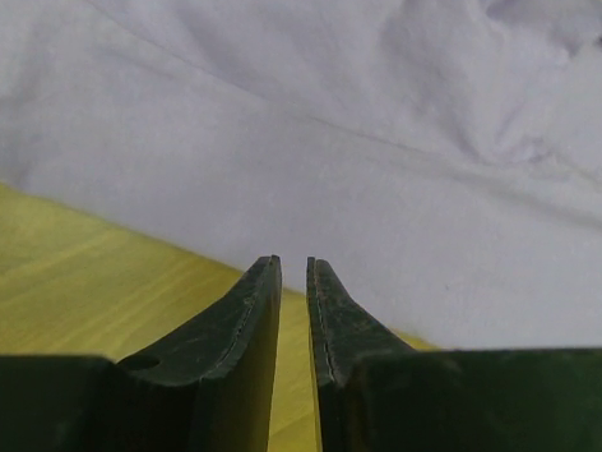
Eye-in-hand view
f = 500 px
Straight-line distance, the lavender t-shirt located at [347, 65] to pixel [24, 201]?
around 138 millimeters

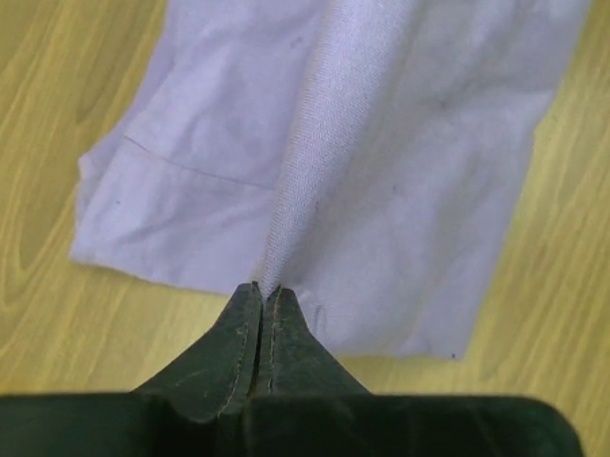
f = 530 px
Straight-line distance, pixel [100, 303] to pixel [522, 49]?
around 286 millimeters

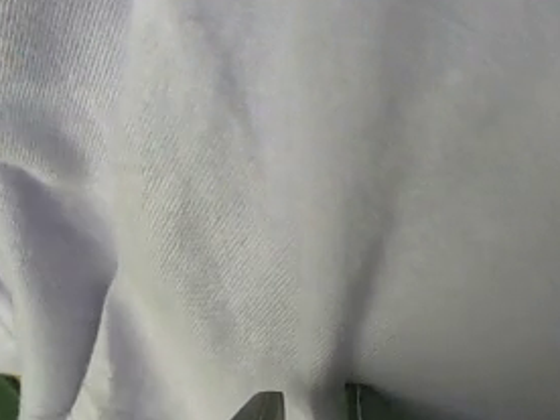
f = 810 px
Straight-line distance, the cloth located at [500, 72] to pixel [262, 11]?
around 43 millimeters

